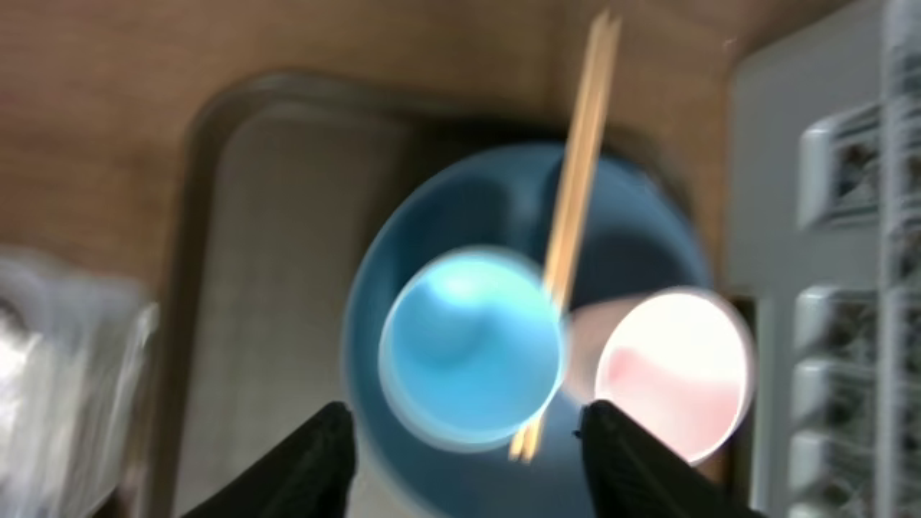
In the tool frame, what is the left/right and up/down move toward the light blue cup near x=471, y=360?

right by 0.4 centimeters, then down by 7.2 centimeters

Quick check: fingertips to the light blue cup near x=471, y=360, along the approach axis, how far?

11.2 centimeters

